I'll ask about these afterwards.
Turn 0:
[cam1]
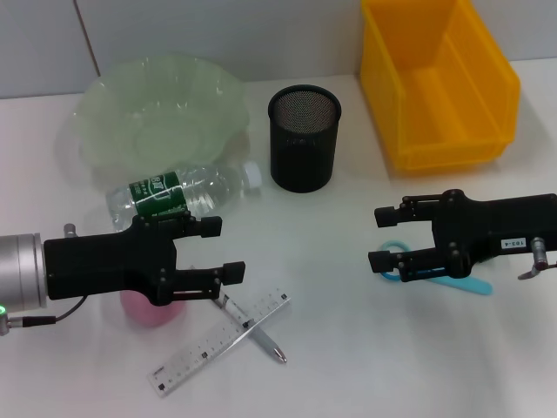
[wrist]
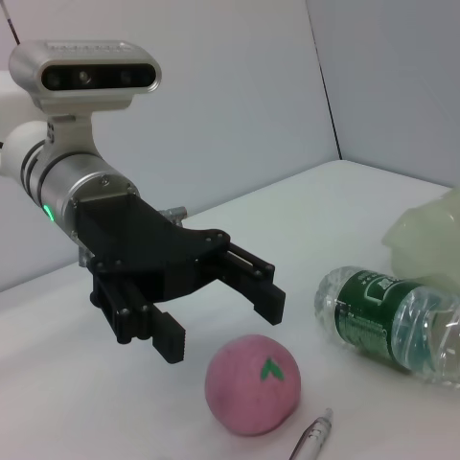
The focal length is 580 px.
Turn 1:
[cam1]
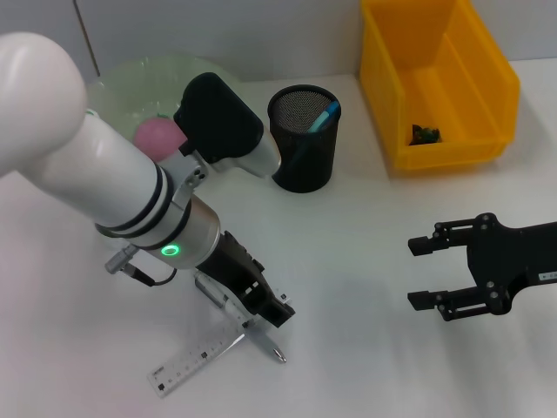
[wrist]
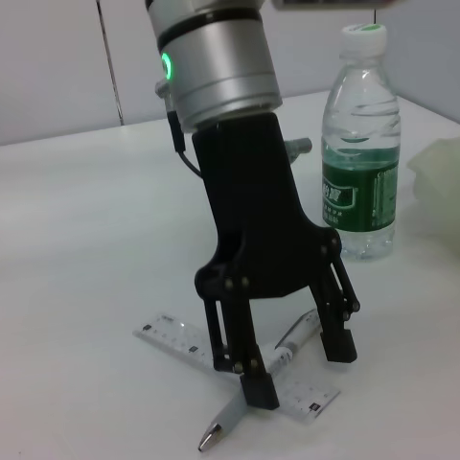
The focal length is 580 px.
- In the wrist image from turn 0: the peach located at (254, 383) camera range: 39 centimeters
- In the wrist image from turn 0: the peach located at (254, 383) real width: 7 centimeters
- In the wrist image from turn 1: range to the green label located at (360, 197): 45 centimeters
